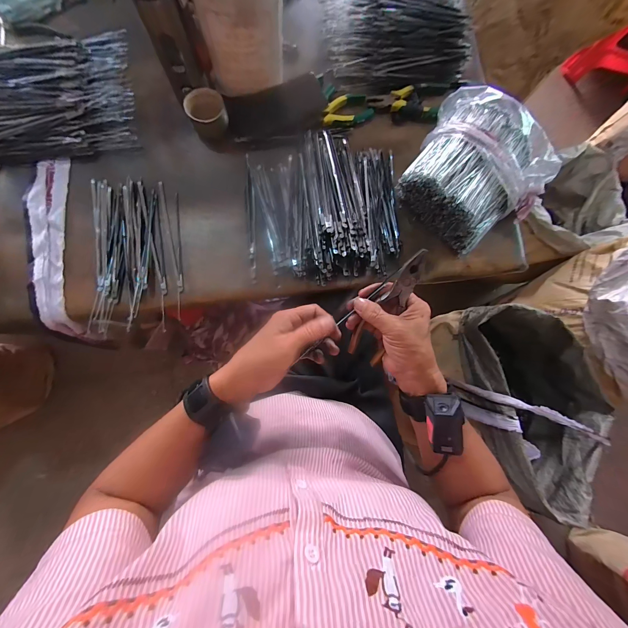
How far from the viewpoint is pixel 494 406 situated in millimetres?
505

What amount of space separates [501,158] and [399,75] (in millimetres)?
255

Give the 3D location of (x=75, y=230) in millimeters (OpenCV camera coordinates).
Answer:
(-386, -135, 444)

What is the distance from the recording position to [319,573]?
17.9cm

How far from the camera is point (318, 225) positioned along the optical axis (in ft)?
1.416

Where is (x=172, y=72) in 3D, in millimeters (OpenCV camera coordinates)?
(-217, -370, 421)

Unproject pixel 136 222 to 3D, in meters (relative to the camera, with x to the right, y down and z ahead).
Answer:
(-0.288, -0.148, 0.445)

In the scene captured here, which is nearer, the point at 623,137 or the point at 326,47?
the point at 326,47

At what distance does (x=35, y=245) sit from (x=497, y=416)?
830 millimetres

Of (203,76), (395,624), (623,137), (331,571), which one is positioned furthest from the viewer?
(623,137)

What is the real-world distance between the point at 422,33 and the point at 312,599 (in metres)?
0.750

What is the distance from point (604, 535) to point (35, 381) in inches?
86.59

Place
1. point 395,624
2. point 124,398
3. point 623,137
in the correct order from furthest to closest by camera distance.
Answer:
point 623,137, point 124,398, point 395,624

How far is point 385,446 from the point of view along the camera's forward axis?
0.424 metres

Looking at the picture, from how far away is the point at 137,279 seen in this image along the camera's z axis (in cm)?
42.7

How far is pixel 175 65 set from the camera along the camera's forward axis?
411 millimetres

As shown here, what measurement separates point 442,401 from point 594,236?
0.860 metres

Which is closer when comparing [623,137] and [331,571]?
[331,571]

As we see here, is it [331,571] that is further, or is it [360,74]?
[360,74]

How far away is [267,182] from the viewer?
18.66 inches

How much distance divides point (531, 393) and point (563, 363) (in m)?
0.118

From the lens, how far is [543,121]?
51.28 inches

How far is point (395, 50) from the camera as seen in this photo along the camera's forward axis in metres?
0.478
